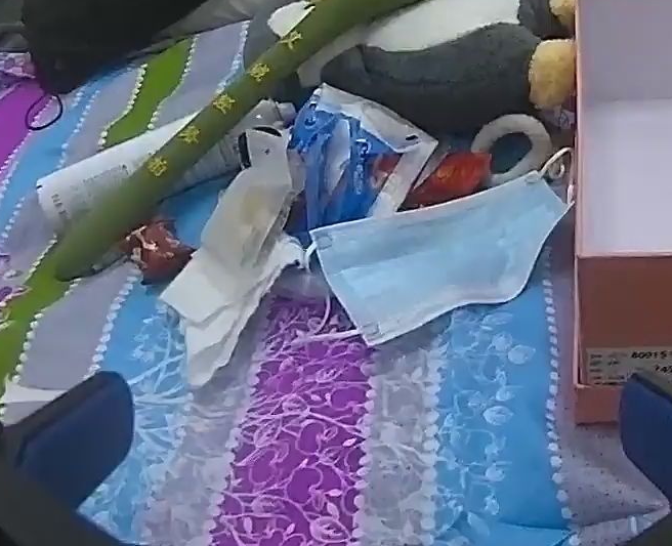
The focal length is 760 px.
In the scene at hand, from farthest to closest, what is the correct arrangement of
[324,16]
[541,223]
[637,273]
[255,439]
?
[324,16], [541,223], [255,439], [637,273]

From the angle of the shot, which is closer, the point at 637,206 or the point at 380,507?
the point at 380,507

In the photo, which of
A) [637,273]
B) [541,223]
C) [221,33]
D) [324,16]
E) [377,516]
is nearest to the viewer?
[637,273]

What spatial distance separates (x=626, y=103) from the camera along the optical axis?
59.3cm

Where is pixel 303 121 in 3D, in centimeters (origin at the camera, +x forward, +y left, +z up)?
(54.6, 2.4, 11.0)

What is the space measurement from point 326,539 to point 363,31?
40.7 centimetres

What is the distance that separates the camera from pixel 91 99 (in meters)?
0.78

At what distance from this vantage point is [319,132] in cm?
50.9

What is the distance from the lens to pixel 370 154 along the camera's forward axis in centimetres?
49.7

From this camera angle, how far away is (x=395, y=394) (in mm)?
432

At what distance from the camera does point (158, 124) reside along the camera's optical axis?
71.7 centimetres

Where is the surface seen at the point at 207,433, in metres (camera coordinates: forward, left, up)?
(0.447, 0.077, -0.097)

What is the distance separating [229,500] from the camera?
0.41 m

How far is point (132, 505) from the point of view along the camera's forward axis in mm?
412

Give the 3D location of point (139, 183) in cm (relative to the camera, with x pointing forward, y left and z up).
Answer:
(59.1, 15.7, 6.9)

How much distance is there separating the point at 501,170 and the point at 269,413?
0.842ft

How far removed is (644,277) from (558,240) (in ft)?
0.61

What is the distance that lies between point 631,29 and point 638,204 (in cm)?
15.8

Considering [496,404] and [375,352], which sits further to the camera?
[375,352]

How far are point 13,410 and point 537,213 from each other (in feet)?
1.25

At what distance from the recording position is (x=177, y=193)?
2.082 feet

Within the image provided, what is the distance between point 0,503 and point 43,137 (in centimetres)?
73.9

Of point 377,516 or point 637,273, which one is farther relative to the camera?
point 377,516
